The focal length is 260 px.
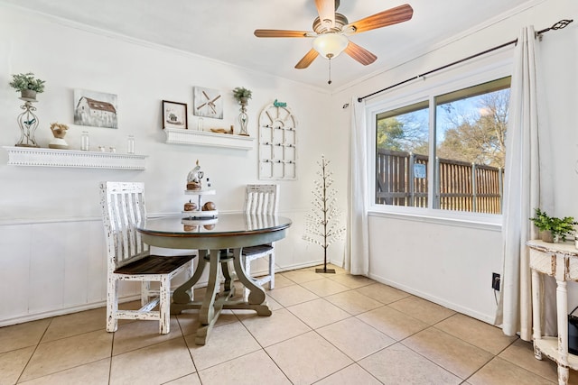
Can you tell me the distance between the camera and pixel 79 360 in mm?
1640

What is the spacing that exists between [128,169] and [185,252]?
101 centimetres

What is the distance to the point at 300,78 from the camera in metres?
3.42

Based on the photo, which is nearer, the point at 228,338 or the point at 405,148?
the point at 228,338

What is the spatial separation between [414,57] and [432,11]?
25.0 inches

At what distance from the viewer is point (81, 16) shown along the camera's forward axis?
2.19 metres

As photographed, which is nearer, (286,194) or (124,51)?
(124,51)

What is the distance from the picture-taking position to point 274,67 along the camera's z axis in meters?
3.08

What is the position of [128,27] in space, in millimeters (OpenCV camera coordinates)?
(-1417, -1461, 2332)

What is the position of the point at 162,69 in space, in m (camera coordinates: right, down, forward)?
(-1.28, -1.24, 2.67)

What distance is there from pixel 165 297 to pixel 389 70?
10.2 feet

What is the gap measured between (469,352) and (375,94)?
257cm

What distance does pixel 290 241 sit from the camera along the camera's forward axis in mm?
3465

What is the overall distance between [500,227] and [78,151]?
343 centimetres

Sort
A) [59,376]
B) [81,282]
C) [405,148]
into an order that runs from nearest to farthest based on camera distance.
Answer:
[59,376]
[81,282]
[405,148]

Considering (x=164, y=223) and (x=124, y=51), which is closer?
(x=164, y=223)

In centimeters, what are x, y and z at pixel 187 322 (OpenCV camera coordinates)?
(-82, 104, 212)

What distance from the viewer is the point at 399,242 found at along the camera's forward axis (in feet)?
9.36

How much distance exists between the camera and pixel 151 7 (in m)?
2.07

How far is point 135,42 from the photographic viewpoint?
99.3 inches

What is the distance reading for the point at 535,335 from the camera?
1.67 m

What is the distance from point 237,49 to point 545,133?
267 cm

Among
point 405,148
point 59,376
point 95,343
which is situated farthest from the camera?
point 405,148
